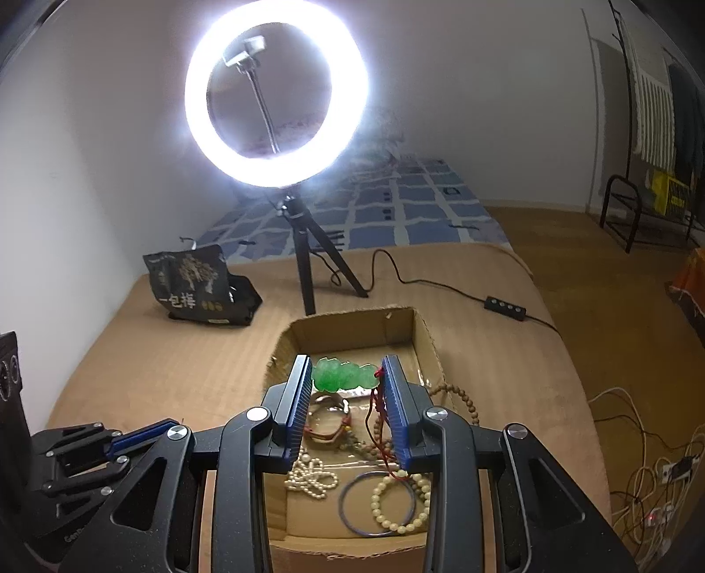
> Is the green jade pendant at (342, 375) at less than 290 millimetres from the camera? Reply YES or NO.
YES
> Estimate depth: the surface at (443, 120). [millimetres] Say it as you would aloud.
one thousand two hundred three millimetres
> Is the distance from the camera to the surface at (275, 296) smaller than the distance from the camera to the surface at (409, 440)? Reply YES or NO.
NO
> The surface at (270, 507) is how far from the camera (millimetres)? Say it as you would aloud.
one hundred seventy-seven millimetres
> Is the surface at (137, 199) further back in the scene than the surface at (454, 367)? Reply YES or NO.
YES
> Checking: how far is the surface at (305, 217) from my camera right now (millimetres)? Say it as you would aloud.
three hundred sixty millimetres
